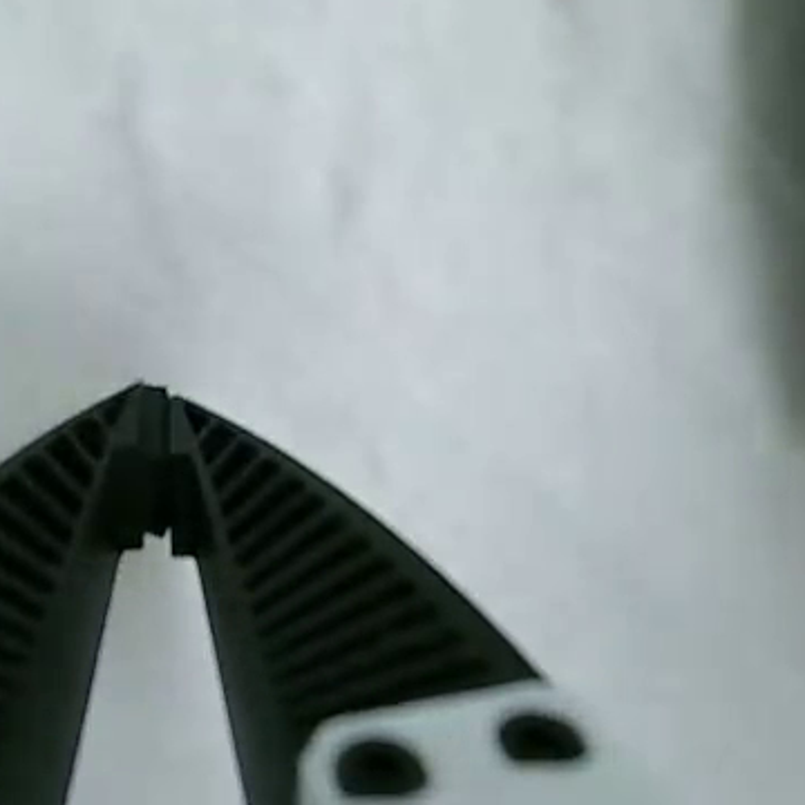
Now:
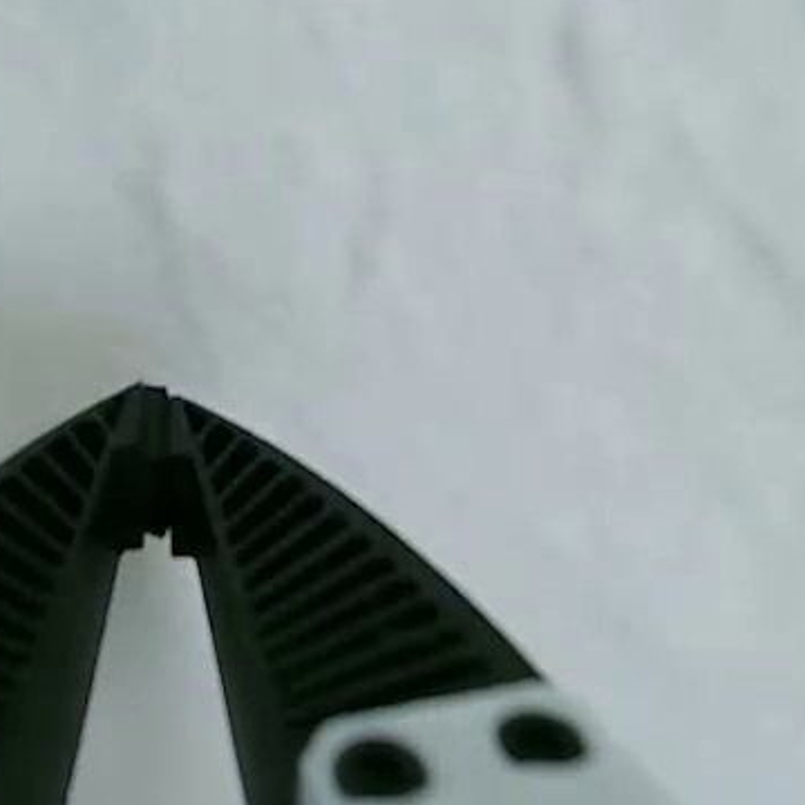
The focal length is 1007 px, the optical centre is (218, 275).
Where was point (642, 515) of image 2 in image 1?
[633, 449]
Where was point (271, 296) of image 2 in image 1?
[257, 238]
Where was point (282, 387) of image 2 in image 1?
[270, 331]
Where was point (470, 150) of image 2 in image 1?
[459, 85]
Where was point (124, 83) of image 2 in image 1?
[100, 20]
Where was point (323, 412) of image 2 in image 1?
[312, 355]
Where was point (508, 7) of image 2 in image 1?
out of view
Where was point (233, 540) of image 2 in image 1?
on the gripper
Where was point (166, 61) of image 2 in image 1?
out of view
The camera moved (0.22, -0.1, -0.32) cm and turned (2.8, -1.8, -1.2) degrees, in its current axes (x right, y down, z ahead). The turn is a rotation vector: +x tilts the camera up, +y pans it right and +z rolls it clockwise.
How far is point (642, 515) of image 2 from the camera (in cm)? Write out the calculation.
Same point in image 1: (633, 449)
Lens distortion: small
With the camera's turn undone = (633, 449) rotated by (-2.8, 1.8, 1.2) degrees = (671, 512)
Shift in x = 671 − 642 = 29 px
Pixels from centre = 671 − 218 = 453 px
Depth = (focal length × move right − pixels from centre × move ahead) ÷ shift = (1007 × 0.22 − 453 × (-0.32)) ÷ 29 = (221.54 − (-144.96)) ÷ 29 = 366.5 ÷ 29 = 12.6 cm
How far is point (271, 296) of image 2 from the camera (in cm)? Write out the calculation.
Same point in image 1: (257, 238)
Lens distortion: small
With the camera's turn undone = (257, 238) rotated by (-2.8, 1.8, 1.2) degrees = (289, 288)
Shift in x = 289 − 271 = 18 px
Pixels from centre = 289 − 218 = 71 px
Depth = (focal length × move right − pixels from centre × move ahead) ÷ shift = (1007 × 0.22 − 71 × (-0.32)) ÷ 18 = (221.54 − (-22.72)) ÷ 18 = 244.26 ÷ 18 = 13.6 cm
